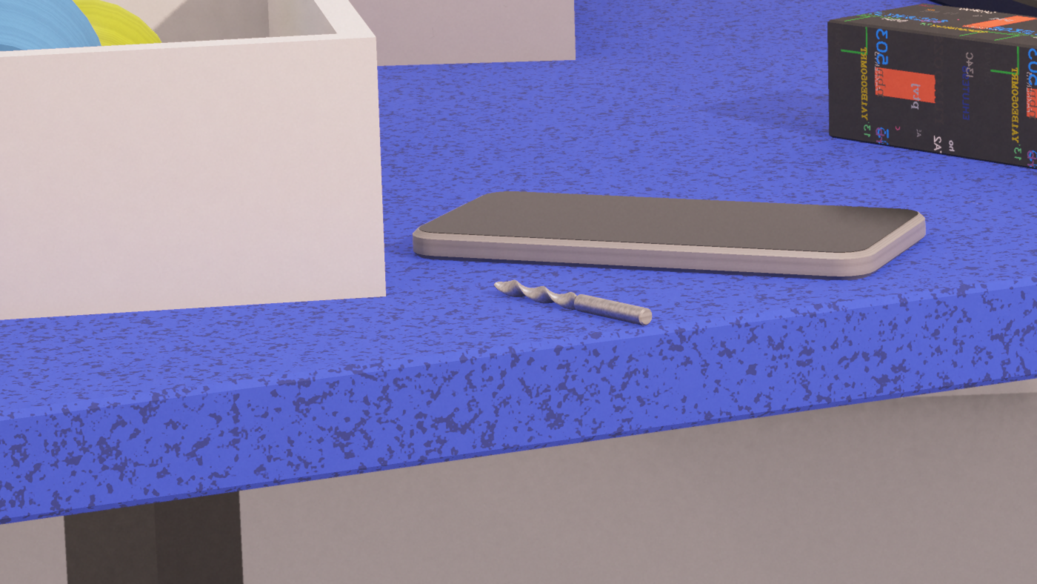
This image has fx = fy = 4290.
Please give distance of the surface at x=777, y=69 from the phone at x=672, y=235. In feet, please. Digits only. -> 1
Please give distance of the surface at x=315, y=298 from the surface at x=838, y=68. In feet, please. Digits only. -> 1
Could you estimate how far the phone at x=672, y=235 is from the camera? In feet, please. Digits only. -> 4
Tell me how far into the scene the surface at x=315, y=298 sits, measured from the camera. In feet, please. Digits only. -> 4
